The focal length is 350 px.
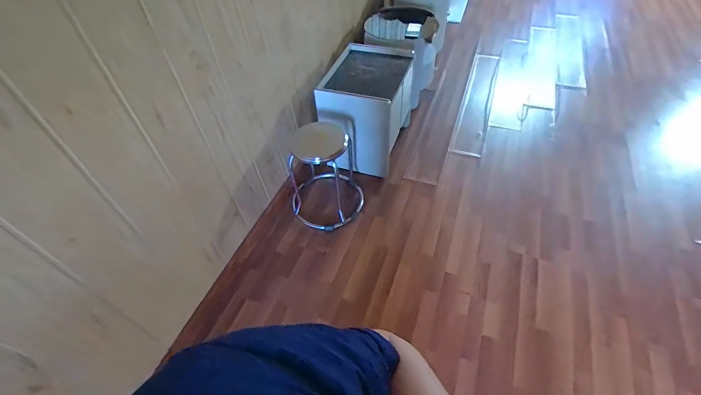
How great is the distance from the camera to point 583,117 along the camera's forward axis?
7.007 feet

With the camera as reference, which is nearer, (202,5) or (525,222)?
(202,5)

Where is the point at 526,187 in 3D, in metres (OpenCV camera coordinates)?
(0.907, -0.051, 1.817)

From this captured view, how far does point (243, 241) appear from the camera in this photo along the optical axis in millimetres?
1609

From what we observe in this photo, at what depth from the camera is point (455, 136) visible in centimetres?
208.7

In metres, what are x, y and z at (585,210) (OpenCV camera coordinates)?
(1.136, 0.062, 1.704)

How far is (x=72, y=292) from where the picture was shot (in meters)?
1.16

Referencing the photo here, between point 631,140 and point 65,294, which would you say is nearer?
point 65,294

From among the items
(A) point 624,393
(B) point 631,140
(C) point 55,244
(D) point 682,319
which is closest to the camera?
(C) point 55,244

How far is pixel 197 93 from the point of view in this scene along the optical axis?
3.886 ft

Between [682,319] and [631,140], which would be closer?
[682,319]

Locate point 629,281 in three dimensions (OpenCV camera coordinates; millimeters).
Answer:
(1172, 352, 1478)

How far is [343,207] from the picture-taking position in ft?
5.72

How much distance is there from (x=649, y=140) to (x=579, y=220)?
0.82 meters

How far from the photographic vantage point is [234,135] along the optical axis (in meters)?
1.46

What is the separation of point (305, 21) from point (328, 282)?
117.3 centimetres

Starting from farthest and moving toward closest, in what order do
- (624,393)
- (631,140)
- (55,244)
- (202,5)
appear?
(631,140), (624,393), (202,5), (55,244)

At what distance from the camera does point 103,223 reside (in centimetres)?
107.7

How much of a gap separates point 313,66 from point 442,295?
1220mm

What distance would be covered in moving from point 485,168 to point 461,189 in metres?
0.22

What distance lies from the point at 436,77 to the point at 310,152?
124.1cm

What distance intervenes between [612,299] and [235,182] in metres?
1.66

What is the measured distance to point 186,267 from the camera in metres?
1.48
